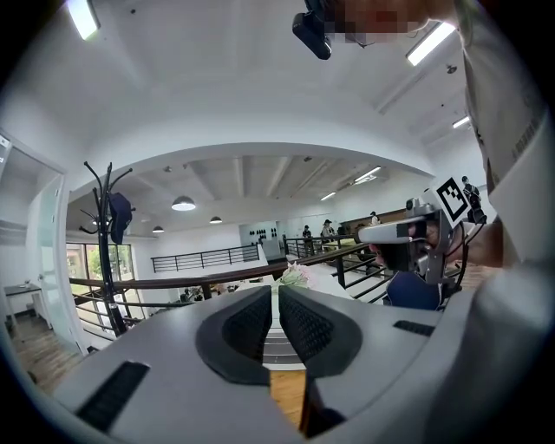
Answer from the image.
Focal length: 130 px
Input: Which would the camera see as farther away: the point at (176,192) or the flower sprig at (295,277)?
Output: the point at (176,192)
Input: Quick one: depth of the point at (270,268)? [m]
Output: 1.104 meters
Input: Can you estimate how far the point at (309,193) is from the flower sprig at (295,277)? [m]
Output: 6.490 meters
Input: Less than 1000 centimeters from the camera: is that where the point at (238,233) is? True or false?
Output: true
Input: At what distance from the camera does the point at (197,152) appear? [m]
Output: 1.043 meters
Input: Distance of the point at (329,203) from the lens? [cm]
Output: 679.7 centimeters
